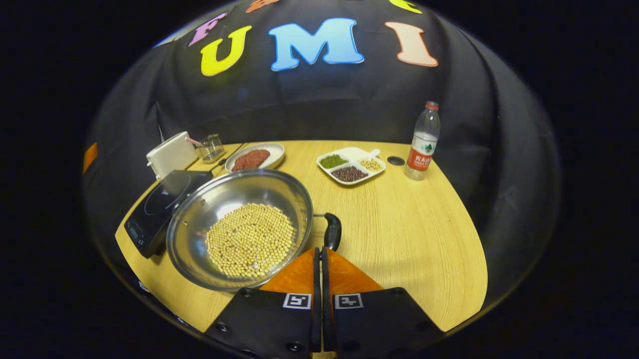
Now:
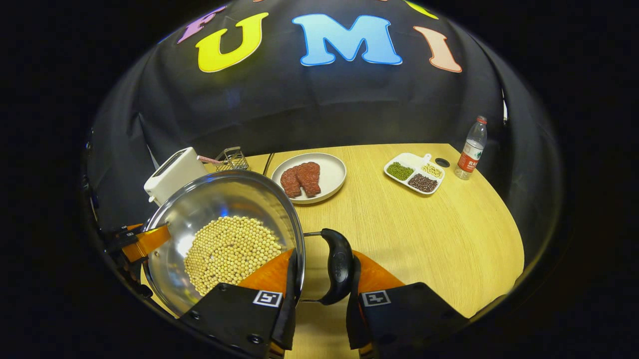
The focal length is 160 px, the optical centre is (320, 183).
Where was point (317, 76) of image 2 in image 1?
[284, 79]
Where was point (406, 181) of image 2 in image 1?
[330, 170]
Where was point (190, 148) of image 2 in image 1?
[185, 132]
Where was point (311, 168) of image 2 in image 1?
[261, 154]
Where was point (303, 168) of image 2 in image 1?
[254, 153]
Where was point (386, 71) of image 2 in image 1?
[348, 70]
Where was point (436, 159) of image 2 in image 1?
[390, 157]
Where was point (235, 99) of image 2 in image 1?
[224, 97]
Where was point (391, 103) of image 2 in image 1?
[350, 101]
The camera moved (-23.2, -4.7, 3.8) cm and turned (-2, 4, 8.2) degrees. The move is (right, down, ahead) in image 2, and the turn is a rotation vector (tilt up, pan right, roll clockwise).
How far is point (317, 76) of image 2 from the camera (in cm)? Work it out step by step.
Match in image 1: (284, 79)
Lens distortion: too large to triangulate
Depth: about 43.1 cm
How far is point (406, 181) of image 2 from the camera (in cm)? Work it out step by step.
Match in image 1: (330, 170)
Lens distortion: too large to triangulate
Depth: about 37.2 cm
